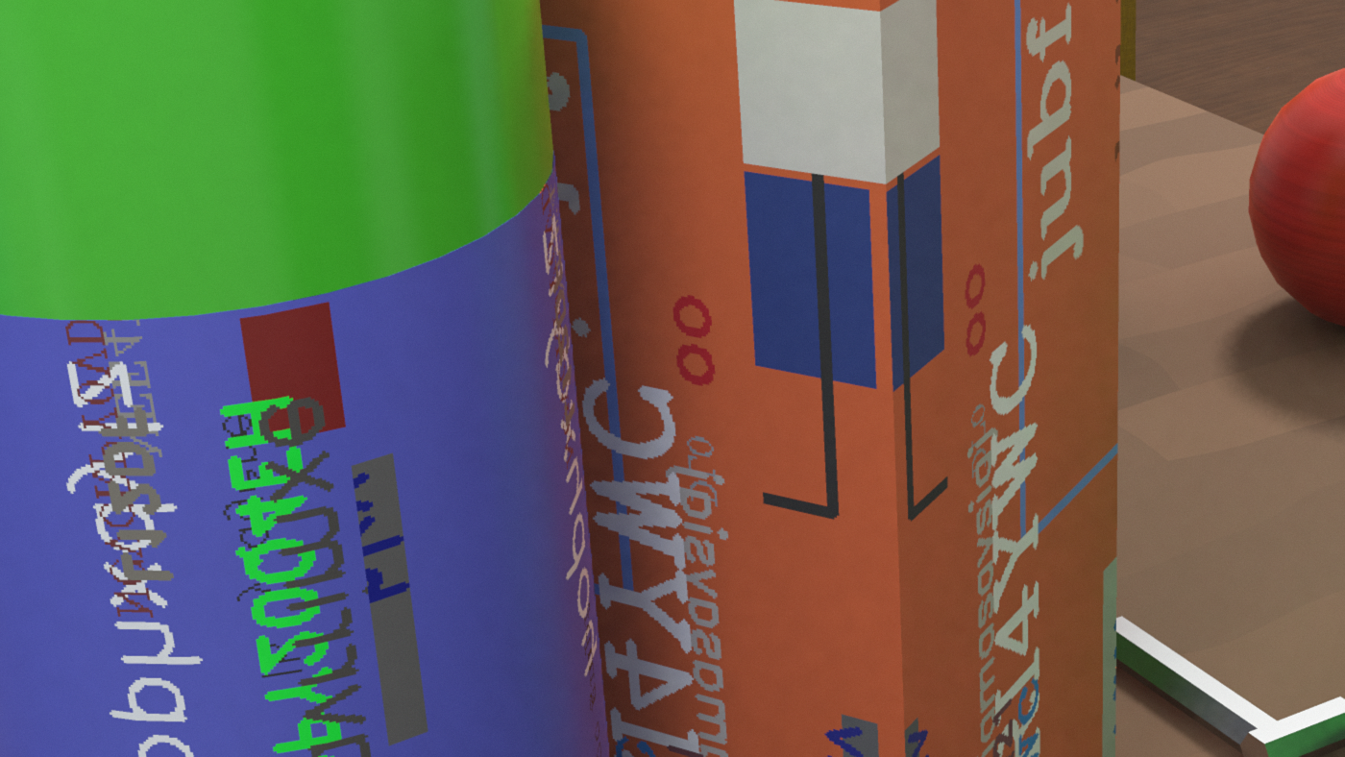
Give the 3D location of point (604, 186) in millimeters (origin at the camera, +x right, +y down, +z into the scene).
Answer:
(-8, -24, 313)

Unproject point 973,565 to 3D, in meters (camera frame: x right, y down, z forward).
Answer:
(0.040, 0.025, 0.331)

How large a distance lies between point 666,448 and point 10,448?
94 mm

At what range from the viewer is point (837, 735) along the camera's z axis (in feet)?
1.08

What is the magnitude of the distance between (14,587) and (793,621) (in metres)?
0.10

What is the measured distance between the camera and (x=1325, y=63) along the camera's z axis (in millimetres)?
3089

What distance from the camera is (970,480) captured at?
326mm

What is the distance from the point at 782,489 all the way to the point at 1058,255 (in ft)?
0.17

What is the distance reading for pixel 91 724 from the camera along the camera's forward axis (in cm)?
27.1

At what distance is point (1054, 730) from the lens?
36.7 cm

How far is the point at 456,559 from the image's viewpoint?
0.890ft

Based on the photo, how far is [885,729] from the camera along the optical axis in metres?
0.32

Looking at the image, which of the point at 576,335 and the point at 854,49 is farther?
the point at 576,335

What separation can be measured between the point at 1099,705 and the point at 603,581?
0.09m

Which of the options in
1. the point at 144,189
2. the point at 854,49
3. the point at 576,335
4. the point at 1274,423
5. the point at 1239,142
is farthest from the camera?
the point at 1239,142

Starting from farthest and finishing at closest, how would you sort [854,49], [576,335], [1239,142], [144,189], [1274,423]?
1. [1239,142]
2. [1274,423]
3. [576,335]
4. [854,49]
5. [144,189]

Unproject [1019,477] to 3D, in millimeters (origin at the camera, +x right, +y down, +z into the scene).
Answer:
(47, 13, 339)

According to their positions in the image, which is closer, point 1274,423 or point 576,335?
point 576,335

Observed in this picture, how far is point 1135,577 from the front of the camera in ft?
1.61

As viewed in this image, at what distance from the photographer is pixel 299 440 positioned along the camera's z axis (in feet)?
0.84

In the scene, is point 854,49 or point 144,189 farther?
point 854,49

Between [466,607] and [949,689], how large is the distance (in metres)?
0.08

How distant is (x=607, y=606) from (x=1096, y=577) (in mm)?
77
